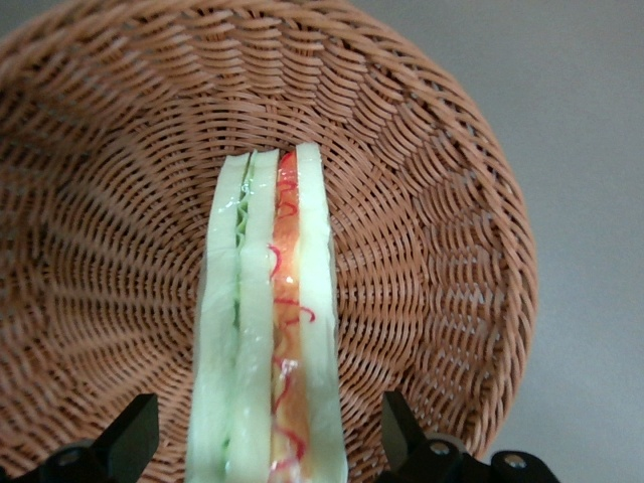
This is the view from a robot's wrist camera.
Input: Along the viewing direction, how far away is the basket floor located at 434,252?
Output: 22.2 centimetres.
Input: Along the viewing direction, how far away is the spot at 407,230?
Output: 22.2 centimetres.
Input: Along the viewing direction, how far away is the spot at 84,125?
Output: 19.0 centimetres.
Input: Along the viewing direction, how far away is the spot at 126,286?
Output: 21.7 centimetres.
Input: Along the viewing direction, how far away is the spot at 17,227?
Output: 19.7 centimetres.
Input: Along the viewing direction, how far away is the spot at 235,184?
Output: 17.8 centimetres.
